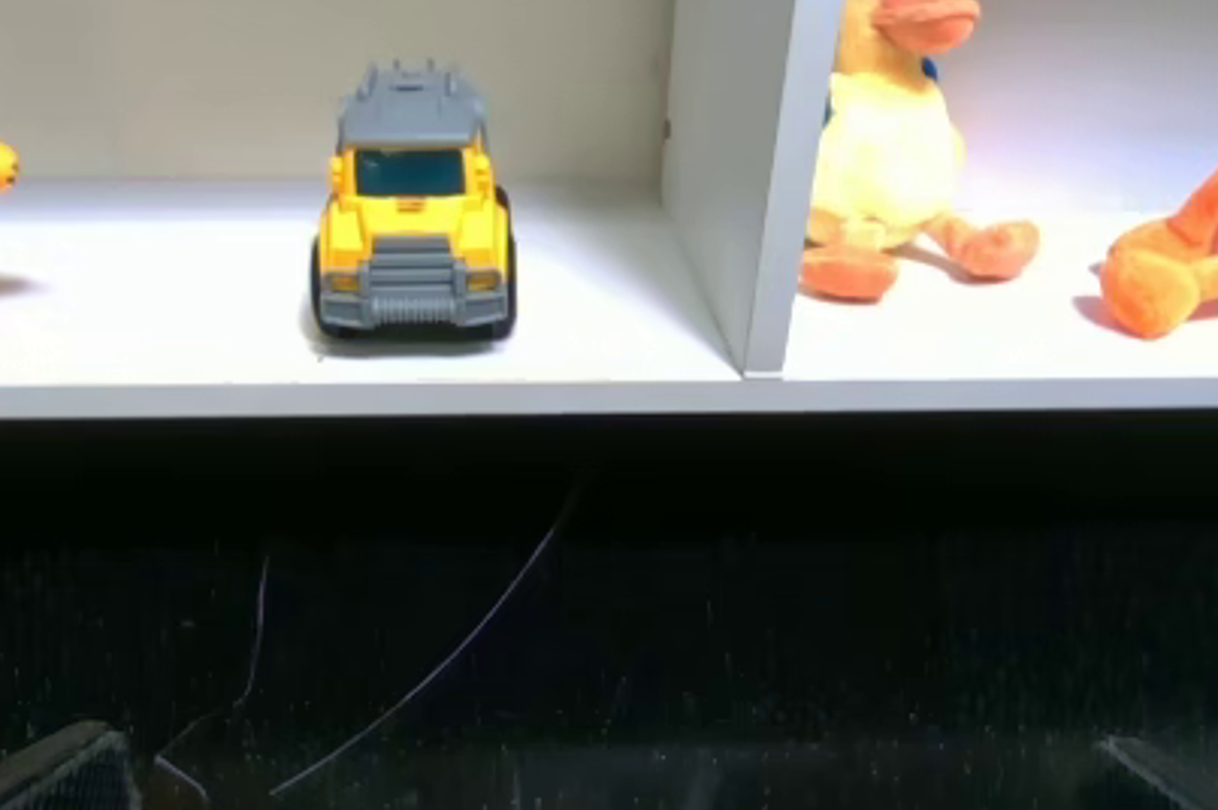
Is more or less of the yellow plush duck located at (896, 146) found on the photo's left half than on its right half?
less
Is the x-value of the yellow truck larger than that of the yellow plush duck in the image?
no
If you push the yellow truck toward the centre of the photo, on which side of it are you, left or right?
left
If y grows downward from the top of the photo, does the yellow plush duck have a smaller y than the yellow truck?
yes
